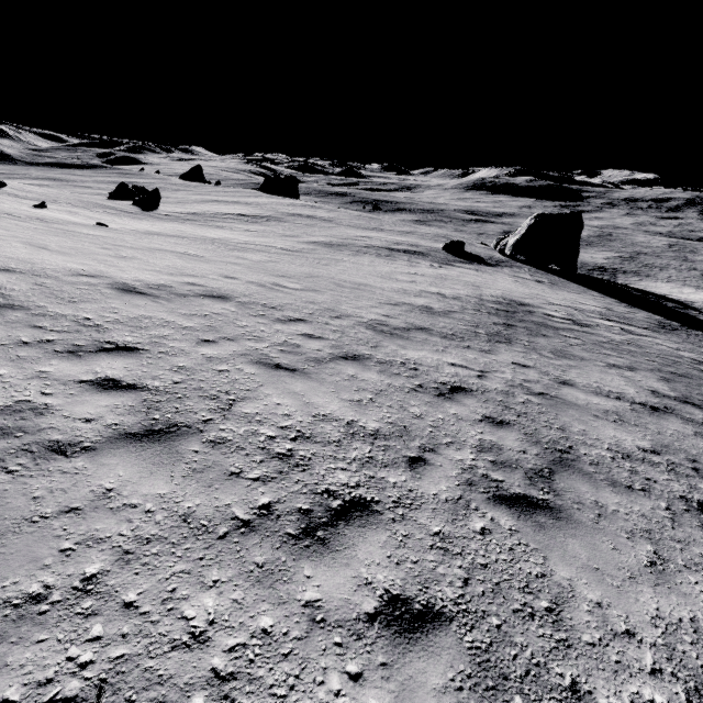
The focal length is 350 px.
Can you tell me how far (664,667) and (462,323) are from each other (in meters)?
10.5

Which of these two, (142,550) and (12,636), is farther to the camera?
(142,550)

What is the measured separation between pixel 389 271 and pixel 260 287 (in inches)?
428

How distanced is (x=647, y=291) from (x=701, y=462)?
40.6 m

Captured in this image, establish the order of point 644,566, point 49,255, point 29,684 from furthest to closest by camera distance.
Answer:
point 49,255 > point 644,566 > point 29,684

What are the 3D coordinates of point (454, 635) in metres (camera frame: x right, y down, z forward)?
(0.81, 2.24, 2.78)

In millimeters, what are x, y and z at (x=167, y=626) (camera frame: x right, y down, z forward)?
(-1198, 1792, 2289)

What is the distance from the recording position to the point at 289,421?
469cm

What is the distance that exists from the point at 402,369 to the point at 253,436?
3967mm

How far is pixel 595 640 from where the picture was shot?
10.1 feet

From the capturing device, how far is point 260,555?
2.91 m

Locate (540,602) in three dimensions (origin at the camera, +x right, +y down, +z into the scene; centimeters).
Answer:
(176, 233, 326)

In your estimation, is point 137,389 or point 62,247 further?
point 62,247

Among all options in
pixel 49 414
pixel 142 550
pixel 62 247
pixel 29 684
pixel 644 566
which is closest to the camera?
pixel 29 684

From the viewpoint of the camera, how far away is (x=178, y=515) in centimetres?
301

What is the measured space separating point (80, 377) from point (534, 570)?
5.61m

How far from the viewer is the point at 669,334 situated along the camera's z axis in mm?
20500

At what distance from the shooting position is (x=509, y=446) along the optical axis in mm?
5699

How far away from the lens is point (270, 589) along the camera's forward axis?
2.69 m

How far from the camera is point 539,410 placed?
718cm

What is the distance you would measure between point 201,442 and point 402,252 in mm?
29183

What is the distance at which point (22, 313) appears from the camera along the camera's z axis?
5.48 m

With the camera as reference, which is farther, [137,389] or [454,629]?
[137,389]
